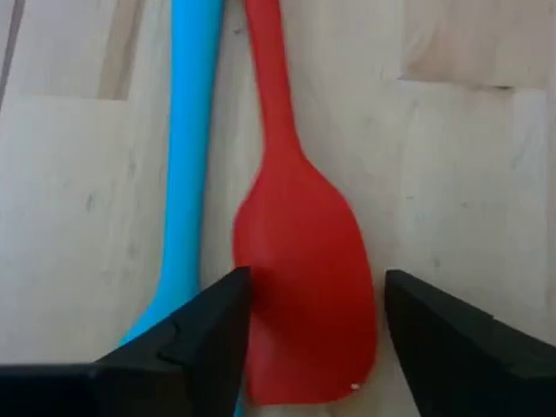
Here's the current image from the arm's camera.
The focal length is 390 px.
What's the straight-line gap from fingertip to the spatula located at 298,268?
Distance is 1.9 centimetres.
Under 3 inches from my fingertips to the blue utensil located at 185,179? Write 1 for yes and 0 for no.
1
